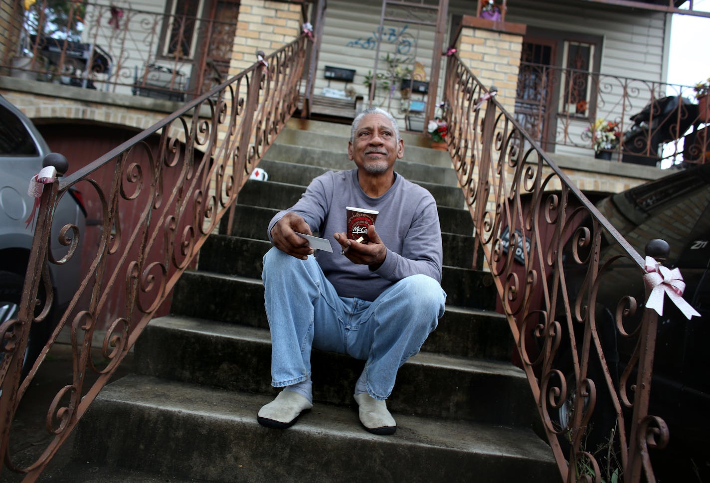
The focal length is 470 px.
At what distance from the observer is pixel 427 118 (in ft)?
15.2

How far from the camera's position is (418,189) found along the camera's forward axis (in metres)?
2.13

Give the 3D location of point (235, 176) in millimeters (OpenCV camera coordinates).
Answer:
(-738, -399, 2871)

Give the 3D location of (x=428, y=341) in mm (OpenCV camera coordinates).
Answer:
(364, 493, 2307)

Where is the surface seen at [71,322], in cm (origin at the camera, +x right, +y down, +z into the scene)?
(-263, 75, 432)

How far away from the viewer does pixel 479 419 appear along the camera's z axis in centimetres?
198

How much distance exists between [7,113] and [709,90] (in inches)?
233

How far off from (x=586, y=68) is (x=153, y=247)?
668 cm

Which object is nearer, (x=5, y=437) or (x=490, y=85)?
(x=5, y=437)

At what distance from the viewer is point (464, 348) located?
231 cm

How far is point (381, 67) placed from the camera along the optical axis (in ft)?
23.7

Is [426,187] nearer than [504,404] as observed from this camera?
No

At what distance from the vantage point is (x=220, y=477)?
1622 mm

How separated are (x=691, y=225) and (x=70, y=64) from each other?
6440 mm

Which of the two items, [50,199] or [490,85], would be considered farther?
[490,85]

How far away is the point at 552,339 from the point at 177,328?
154 cm

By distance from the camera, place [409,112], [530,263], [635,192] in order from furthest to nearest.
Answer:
[409,112] > [635,192] > [530,263]

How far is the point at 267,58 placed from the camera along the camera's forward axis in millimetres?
3289

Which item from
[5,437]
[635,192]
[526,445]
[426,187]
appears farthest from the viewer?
[426,187]

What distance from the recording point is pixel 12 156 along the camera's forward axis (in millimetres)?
2426

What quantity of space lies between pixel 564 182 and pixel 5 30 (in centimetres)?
598

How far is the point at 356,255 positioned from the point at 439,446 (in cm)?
74

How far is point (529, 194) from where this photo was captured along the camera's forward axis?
16.7 feet
